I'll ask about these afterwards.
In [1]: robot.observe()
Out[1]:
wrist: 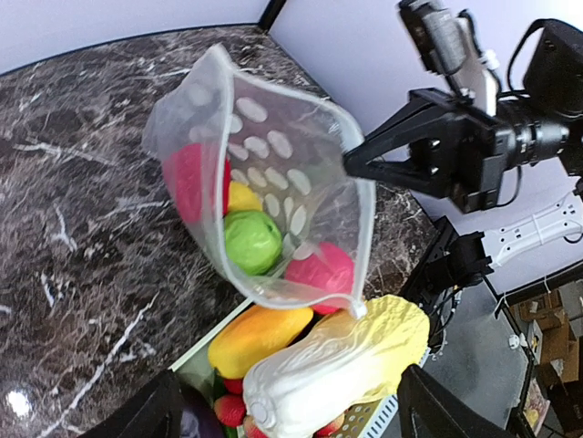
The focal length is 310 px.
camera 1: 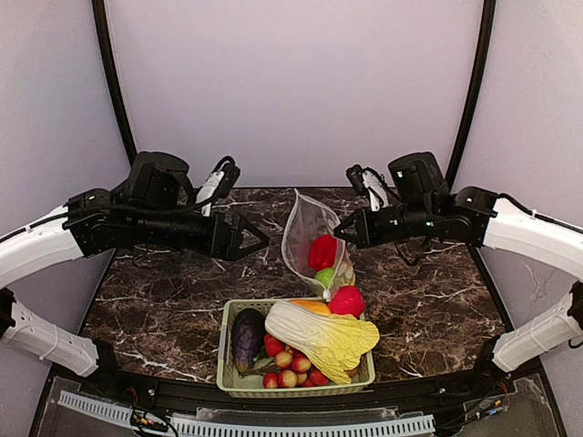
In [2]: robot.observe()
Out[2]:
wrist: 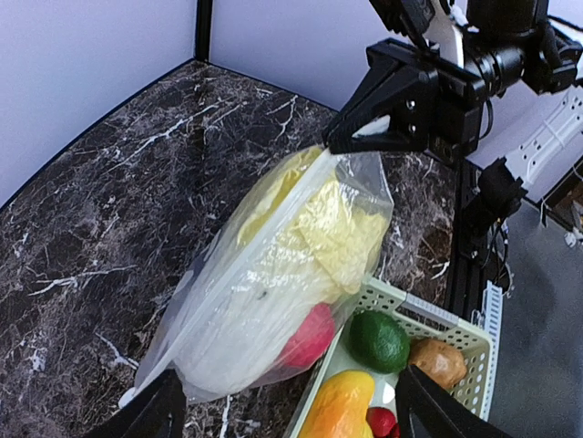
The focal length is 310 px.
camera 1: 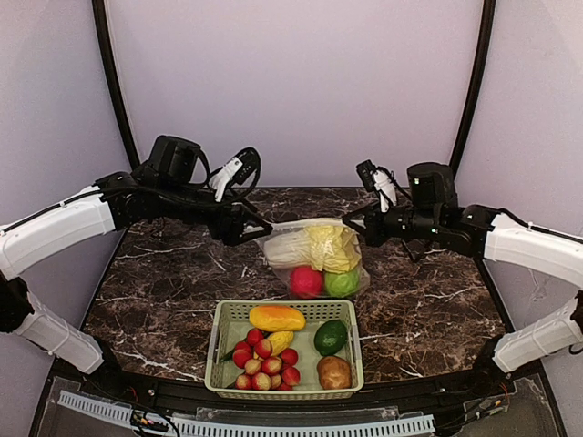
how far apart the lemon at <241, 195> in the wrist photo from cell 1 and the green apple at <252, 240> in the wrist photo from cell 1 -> Estimated: 6.9cm.
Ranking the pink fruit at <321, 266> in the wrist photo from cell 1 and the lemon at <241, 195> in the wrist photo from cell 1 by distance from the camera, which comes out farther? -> That would be the lemon.
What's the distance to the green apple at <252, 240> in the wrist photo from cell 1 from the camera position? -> Looks like 32.0cm.
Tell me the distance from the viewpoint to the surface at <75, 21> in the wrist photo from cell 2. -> It's about 37.9cm away.
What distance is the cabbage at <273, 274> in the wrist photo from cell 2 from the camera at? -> The cabbage at <273, 274> in the wrist photo from cell 2 sits about 20.4cm away.
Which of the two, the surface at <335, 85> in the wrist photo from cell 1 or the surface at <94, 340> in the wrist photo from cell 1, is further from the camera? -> The surface at <335, 85> in the wrist photo from cell 1.
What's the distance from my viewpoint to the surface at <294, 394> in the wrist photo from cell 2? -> Roughly 32.8cm.
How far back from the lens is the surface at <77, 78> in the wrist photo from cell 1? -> 41.1cm or so.
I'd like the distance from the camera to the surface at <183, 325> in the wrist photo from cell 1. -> About 34.3cm.
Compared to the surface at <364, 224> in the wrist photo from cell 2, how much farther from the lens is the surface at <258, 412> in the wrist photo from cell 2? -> Looks like 7.4cm.
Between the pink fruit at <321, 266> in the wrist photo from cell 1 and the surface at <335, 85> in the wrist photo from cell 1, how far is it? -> 61.9cm
